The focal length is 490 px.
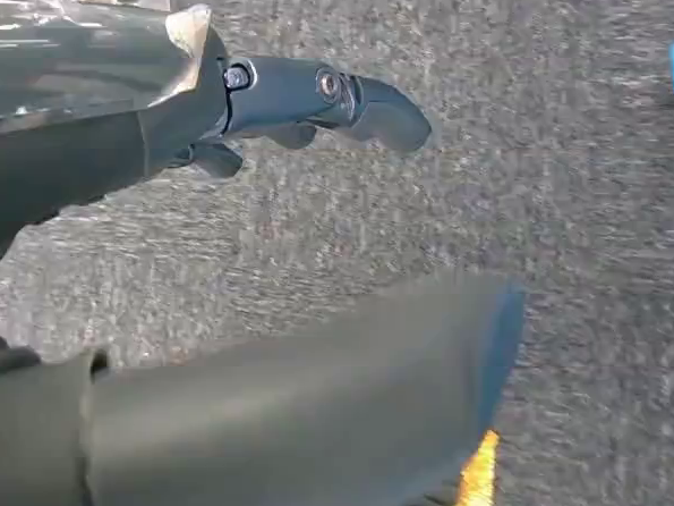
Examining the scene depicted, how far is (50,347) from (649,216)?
95.9 centimetres

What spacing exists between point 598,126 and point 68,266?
0.87 m

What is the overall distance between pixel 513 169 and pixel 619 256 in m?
0.18

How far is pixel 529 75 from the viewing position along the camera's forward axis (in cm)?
70.5

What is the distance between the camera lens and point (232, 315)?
2.506 feet

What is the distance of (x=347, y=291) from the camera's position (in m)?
0.73

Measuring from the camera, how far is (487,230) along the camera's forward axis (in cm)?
69.1

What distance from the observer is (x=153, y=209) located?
0.82 meters

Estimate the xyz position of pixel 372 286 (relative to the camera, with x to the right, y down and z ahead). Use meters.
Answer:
(0.050, 0.049, 0.718)

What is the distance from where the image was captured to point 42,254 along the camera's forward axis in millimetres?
866

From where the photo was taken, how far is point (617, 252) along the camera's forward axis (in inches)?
25.56

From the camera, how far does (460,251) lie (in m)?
0.70

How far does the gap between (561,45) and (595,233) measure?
0.27m

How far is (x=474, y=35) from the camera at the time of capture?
0.73 meters

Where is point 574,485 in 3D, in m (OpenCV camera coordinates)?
(0.303, 0.296, 0.623)

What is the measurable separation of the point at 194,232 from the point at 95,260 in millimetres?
197

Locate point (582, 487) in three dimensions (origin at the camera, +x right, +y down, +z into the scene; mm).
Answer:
(312, 298, 621)

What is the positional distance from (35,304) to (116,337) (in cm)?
18.5
